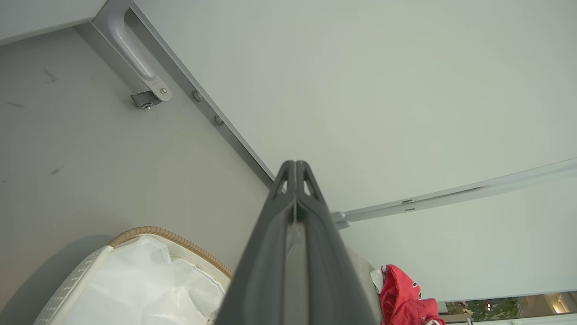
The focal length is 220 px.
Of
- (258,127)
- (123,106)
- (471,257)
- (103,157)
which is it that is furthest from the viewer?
(471,257)

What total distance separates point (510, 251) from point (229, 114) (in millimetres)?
1300

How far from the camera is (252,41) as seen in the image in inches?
20.85

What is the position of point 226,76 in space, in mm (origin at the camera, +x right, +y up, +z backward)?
(-169, 214, -597)

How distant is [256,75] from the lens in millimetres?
583

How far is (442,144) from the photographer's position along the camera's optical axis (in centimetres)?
63.5

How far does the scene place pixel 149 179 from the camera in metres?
0.502

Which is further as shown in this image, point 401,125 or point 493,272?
point 493,272

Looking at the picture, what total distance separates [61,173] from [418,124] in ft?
2.653

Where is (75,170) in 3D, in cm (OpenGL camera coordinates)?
(-39.2, -2.9, -38.6)

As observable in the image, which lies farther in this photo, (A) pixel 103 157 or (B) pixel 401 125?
(B) pixel 401 125

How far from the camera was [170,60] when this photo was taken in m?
0.654

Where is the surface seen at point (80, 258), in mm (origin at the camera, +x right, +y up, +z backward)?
(-355, -176, -353)

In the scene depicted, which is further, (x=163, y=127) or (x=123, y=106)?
(x=163, y=127)

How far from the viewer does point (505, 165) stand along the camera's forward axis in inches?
25.47

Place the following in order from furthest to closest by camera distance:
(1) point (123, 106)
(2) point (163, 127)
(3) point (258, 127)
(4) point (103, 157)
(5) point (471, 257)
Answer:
(5) point (471, 257) > (3) point (258, 127) > (2) point (163, 127) > (1) point (123, 106) > (4) point (103, 157)

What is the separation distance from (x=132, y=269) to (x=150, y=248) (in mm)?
57

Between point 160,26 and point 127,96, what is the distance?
19.4 centimetres

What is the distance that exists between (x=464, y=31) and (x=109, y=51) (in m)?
0.801

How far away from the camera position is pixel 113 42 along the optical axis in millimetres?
434

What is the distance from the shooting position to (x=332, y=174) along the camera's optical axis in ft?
2.546

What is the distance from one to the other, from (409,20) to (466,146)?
1.350ft

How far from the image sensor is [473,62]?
48.0 cm
